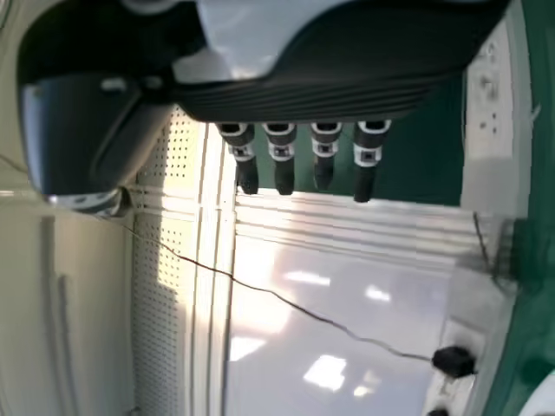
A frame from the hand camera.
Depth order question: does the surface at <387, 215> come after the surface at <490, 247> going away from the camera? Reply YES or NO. YES
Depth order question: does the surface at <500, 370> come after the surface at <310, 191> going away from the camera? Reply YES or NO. NO
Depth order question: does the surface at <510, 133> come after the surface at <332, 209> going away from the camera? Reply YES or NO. NO
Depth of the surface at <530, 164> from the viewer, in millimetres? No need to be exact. 384 mm
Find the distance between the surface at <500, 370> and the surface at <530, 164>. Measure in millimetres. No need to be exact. 307 mm
